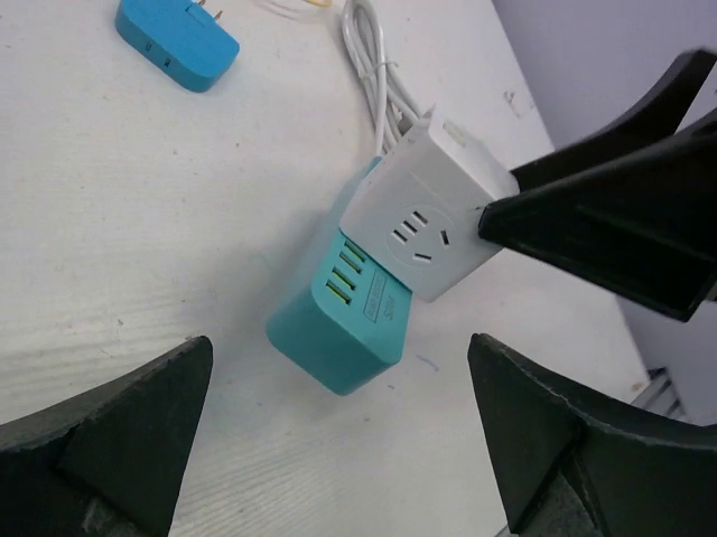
The spot at (140, 45) appears at a camera distance of 25.7 cm.
Between the spot at (576, 291) and the spot at (42, 274), the one that comes first in depth is the spot at (42, 274).
From the viewpoint of this photo, the spot at (288, 410) is 24.6 cm away.
